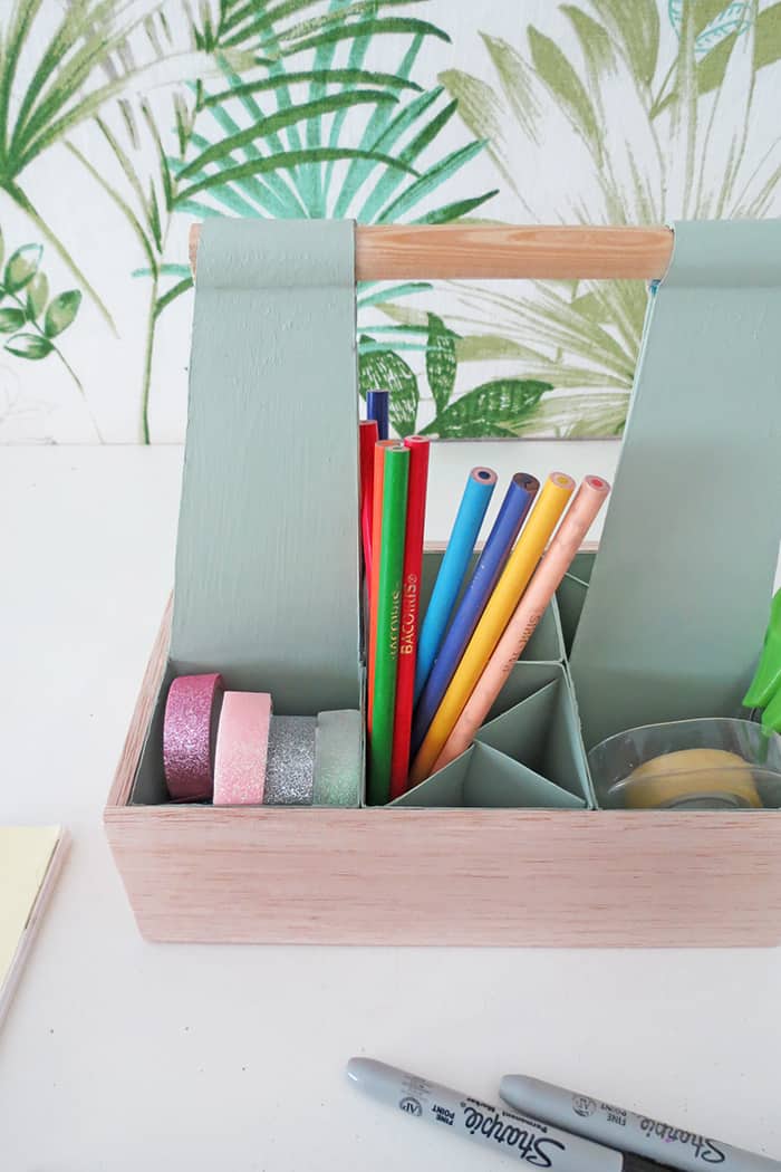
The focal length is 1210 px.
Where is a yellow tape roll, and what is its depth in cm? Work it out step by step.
Pixel: (690, 778)
Opposite edges: (622, 784), (752, 772)
Apparent size = √((752 − 622)² + (784 − 772)²) = 131 px
Actual size ≈ 4.1 cm
Distance = focal length × actual size ÷ apparent size = 1210 × 4.1 ÷ 131 = 37.9 cm
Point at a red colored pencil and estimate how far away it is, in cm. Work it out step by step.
Pixel: (408, 612)
Opposite edges: (398, 795), (420, 436)
Apparent size = √((420 − 398)² + (795 − 436)²) = 360 px
Actual size ≈ 10.5 cm
Distance = focal length × actual size ÷ apparent size = 1210 × 10.5 ÷ 360 = 35.3 cm
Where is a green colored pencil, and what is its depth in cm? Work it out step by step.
Pixel: (386, 620)
Opposite edges: (376, 803), (401, 444)
Apparent size = √((401 − 376)² + (803 − 444)²) = 360 px
Actual size ≈ 10.4 cm
Distance = focal length × actual size ÷ apparent size = 1210 × 10.4 ÷ 360 = 35.0 cm
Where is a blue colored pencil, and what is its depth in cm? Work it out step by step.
Pixel: (475, 599)
Opposite edges: (412, 753), (527, 474)
Apparent size = √((527 − 412)² + (753 − 474)²) = 302 px
Actual size ≈ 9.0 cm
Distance = focal length × actual size ÷ apparent size = 1210 × 9.0 ÷ 302 = 36.1 cm
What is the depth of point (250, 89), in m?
0.494
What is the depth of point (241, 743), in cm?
36.2
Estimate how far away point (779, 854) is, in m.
0.350
